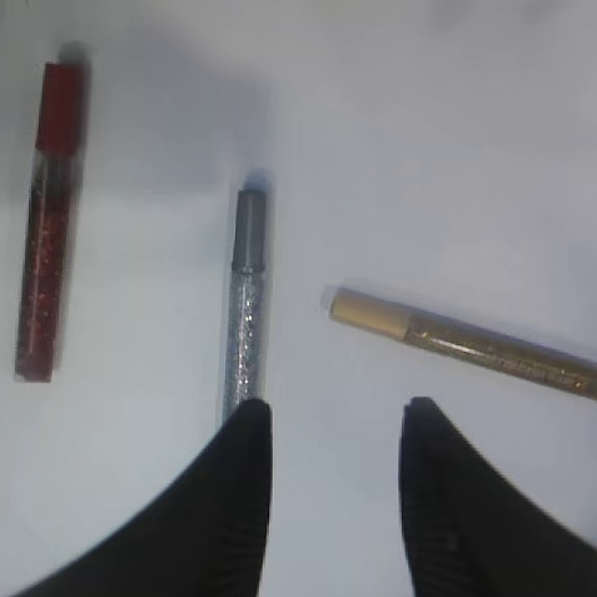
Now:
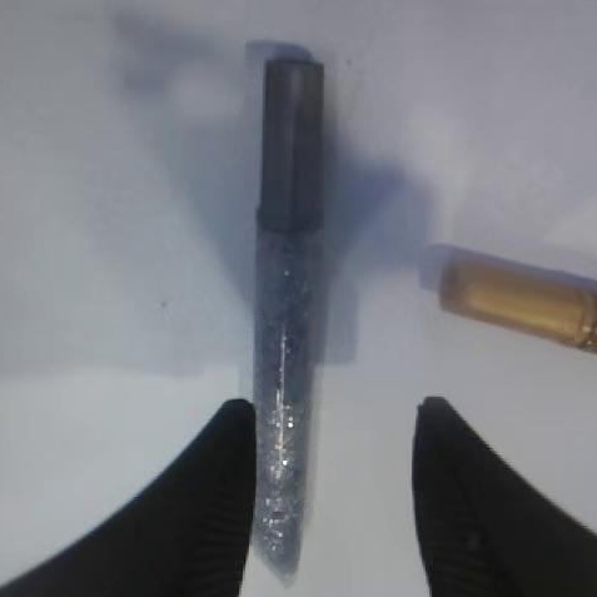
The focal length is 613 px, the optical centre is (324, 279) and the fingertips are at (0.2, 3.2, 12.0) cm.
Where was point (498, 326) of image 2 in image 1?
[360, 328]
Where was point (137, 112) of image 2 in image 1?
[174, 208]
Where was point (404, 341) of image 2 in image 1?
[311, 337]
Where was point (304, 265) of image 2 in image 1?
[255, 290]
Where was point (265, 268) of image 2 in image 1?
[235, 292]
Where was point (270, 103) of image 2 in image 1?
[239, 209]
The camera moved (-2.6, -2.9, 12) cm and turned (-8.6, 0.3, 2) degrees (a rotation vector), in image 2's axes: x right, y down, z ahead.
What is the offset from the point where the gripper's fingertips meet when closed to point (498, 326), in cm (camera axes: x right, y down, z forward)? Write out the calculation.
In image 1: (360, 328)
Lens distortion: small
With the camera's turn undone = (360, 328) rotated by (8.6, -0.3, -2) degrees = (357, 235)
Shift in x = 357 − 498 = -141 px
Pixels from centre = 357 − 324 = 33 px
Depth = (focal length × move right − pixels from centre × move ahead) / shift = (613 × (-2.6) − 33 × 12) / (-141) = (-1593.8 − 396) / (-141) = -1989.8 / (-141) = 14.1 cm
Right of the camera = (x − centre x) × depth / focal length = (498 − 324) × 14.1 / 613 = 4.0 cm
Down from the camera = (y − centre y) × depth / focal length = (326 − 279) × 14.1 / 613 = 1.1 cm
From the fingertips = (right, down, depth) − fingertips = (4.0, 1.1, 14.1) − (0.2, 3.2, 12.0) = (3.8, -2.1, 2.1) cm
Is that point where the fingertips would close? no
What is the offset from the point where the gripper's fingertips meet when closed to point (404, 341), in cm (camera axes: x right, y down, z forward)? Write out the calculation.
In image 1: (311, 337)
Lens distortion: small
With the camera's turn undone = (311, 337) rotated by (8.6, -0.3, -2) degrees = (308, 245)
Shift in x = 308 − 404 = -96 px
Pixels from centre = 308 − 324 = -16 px
Depth = (focal length × move right − pixels from centre × move ahead) / shift = (613 × (-2.6) − (-16) × 12) / (-96) = (-1593.8 − (-192)) / (-96) = -1401.8 / (-96) = 14.6 cm
Right of the camera = (x − centre x) × depth / focal length = (404 − 324) × 14.6 / 613 = 1.9 cm
Down from the camera = (y − centre y) × depth / focal length = (341 − 279) × 14.6 / 613 = 1.5 cm
From the fingertips = (right, down, depth) − fingertips = (1.9, 1.5, 14.6) − (0.2, 3.2, 12.0) = (1.7, -1.7, 2.6) cm
Is that point where the fingertips would close? no
